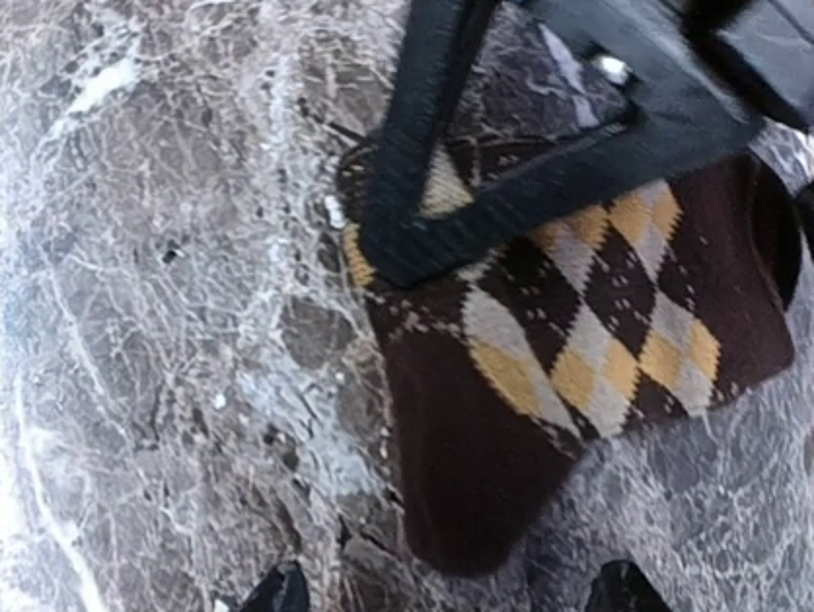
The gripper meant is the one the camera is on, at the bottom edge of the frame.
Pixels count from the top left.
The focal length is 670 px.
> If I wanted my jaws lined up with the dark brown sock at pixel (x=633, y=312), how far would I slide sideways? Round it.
5 centimetres right
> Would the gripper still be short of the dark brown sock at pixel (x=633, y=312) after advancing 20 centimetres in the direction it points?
No
